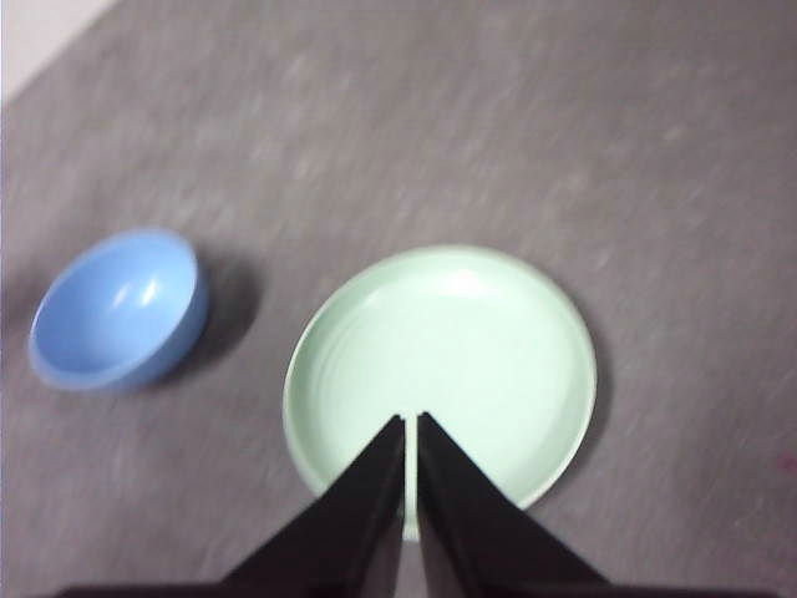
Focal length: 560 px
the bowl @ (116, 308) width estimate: 134 millimetres
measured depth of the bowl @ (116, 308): 483 millimetres
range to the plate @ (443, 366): 390 millimetres
